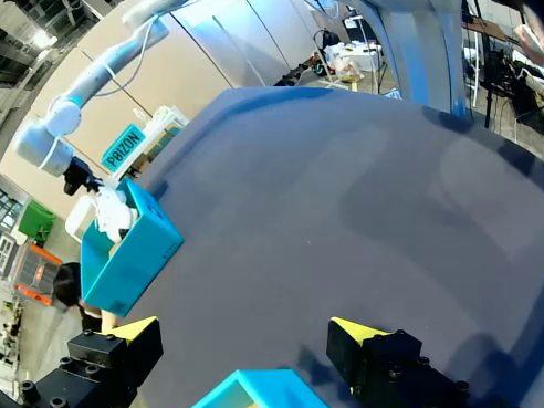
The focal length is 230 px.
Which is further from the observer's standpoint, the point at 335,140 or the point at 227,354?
the point at 335,140

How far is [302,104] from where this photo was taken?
0.690 metres

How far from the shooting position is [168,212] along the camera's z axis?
0.685 m

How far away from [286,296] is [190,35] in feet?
7.719

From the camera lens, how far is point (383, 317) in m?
0.279

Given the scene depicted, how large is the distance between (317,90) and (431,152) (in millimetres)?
445

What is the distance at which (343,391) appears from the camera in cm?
23.5

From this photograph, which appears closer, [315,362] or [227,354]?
[315,362]

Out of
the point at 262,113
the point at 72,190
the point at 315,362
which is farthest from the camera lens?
the point at 262,113

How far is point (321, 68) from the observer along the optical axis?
2.368 m

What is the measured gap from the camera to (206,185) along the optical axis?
0.668 m

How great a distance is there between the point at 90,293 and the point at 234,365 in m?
0.406

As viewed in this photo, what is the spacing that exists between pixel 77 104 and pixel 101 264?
1.786ft

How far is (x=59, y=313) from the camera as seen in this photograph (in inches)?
92.91

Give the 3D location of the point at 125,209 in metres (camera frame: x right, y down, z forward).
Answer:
(-0.379, 0.005, 0.525)

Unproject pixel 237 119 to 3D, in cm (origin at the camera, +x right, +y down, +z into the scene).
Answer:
(-12.4, -32.0, 83.8)

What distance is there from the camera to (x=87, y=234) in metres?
0.669

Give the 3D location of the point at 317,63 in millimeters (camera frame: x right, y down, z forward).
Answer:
(590, -1703, 2424)

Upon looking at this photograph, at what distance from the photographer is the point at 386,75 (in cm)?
192.2

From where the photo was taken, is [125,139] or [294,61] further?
[294,61]

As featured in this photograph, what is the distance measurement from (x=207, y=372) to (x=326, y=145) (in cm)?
54.4

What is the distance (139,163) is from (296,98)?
1.520m

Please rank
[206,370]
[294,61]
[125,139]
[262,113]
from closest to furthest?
1. [206,370]
2. [262,113]
3. [125,139]
4. [294,61]
